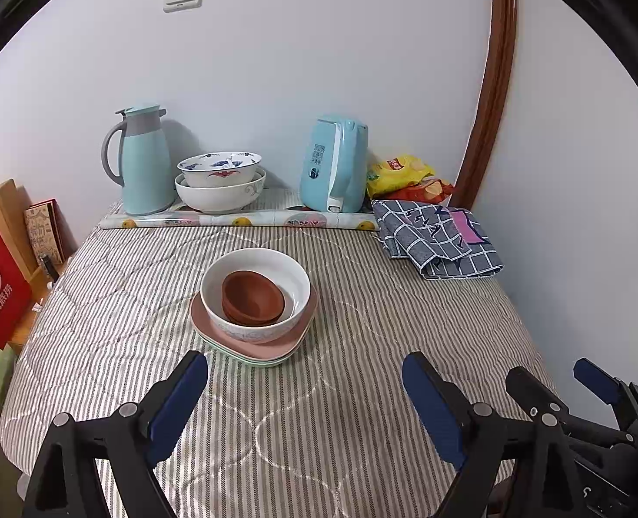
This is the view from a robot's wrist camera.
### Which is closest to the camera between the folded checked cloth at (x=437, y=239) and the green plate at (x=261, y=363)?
The green plate sits closer.

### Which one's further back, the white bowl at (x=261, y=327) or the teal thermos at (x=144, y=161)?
The more distant is the teal thermos.

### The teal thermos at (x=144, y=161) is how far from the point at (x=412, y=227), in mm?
~556 mm

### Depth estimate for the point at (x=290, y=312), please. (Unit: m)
0.304 m from the camera.

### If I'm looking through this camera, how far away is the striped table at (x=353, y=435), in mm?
I'd say 238 mm.

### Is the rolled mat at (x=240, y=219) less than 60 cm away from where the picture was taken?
Yes.

